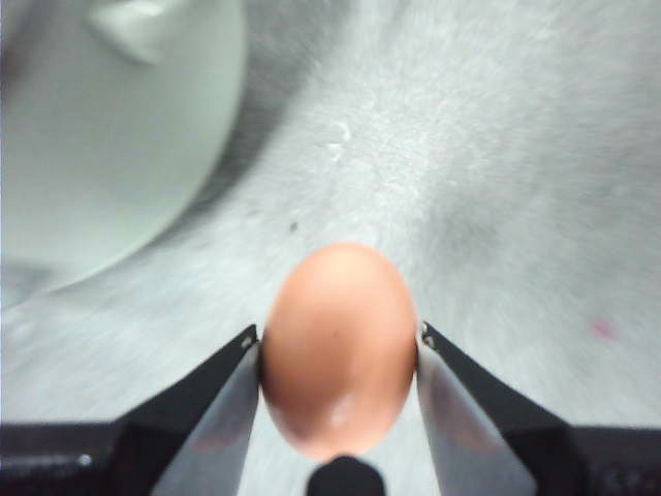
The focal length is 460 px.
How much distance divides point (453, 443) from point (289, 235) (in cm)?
16.5

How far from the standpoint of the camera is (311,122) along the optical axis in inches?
9.99

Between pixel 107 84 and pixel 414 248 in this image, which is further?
pixel 414 248

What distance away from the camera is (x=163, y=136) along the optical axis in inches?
7.01

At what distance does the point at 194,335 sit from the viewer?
250 mm

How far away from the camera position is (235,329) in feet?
0.812

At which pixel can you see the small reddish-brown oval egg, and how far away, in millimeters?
[338, 349], 108 millimeters

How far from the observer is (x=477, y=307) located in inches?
9.14

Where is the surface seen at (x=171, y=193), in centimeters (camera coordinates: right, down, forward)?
(-7.3, -2.3, 20.5)

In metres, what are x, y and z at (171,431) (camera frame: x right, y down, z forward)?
(-0.027, 0.030, 0.075)

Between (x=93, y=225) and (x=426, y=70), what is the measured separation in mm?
178

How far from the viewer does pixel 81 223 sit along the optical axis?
0.177m

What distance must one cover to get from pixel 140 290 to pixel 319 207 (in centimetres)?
10.8

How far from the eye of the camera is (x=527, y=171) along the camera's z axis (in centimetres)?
23.6

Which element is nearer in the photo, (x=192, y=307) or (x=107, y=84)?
(x=107, y=84)

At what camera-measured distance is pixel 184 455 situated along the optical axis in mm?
78

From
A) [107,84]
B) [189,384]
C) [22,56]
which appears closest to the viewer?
[189,384]

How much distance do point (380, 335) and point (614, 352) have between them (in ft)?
0.544
